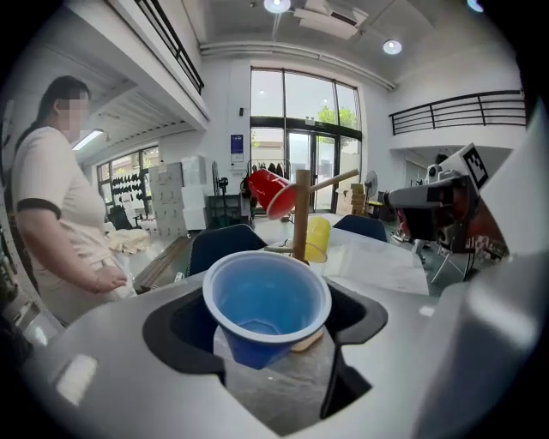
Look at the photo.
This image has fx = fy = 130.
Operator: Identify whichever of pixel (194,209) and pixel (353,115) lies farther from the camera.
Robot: Pixel (353,115)
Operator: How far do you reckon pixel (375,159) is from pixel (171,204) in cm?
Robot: 596cm
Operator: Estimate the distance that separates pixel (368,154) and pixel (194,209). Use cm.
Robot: 513cm
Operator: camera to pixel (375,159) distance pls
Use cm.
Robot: 332cm
